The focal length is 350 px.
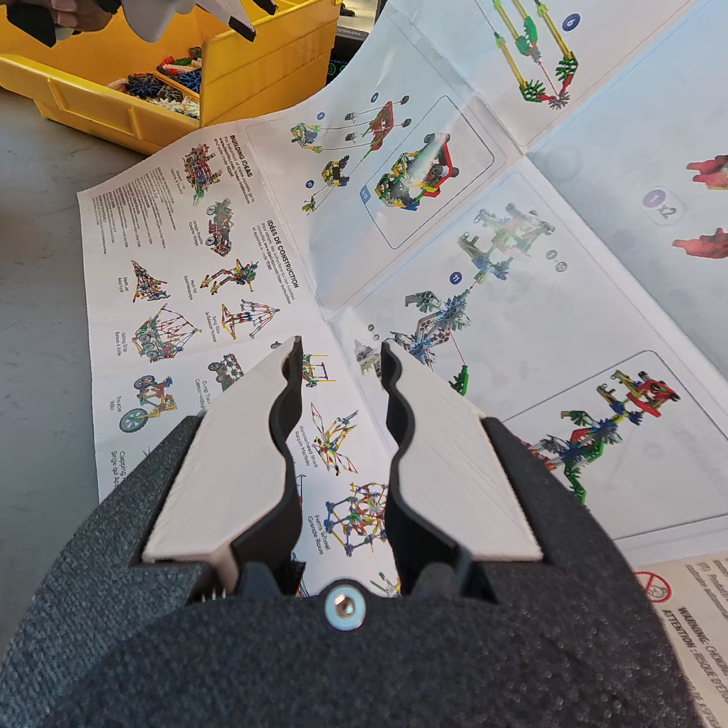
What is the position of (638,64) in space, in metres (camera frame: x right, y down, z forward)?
(0.114, -0.126, 0.162)

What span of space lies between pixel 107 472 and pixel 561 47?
301 millimetres

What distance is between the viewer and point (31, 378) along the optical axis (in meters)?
0.188

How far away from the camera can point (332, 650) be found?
0.046 m

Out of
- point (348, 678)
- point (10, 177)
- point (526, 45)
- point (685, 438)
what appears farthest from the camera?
point (10, 177)

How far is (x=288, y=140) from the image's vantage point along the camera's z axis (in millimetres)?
292

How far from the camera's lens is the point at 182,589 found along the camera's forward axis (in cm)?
5.4

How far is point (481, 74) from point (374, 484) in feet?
0.754

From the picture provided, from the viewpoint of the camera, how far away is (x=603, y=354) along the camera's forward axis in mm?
161

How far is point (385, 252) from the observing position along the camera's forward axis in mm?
230

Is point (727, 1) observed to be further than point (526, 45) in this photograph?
No

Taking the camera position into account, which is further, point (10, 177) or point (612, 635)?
point (10, 177)

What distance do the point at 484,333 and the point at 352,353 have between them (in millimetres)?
84

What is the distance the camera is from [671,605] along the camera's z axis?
14.6cm

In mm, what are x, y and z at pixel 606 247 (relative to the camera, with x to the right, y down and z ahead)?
(105, -50, 164)

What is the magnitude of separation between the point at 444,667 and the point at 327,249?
248 millimetres

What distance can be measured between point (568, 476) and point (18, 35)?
0.539 metres

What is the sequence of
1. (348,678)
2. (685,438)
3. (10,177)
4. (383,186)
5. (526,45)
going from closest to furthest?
(348,678), (685,438), (526,45), (383,186), (10,177)

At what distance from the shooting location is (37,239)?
24.9 cm

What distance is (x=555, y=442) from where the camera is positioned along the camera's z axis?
170 millimetres

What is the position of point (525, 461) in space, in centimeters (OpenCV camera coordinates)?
(3.7, 2.2, 8.3)

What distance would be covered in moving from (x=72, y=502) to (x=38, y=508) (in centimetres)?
1.4
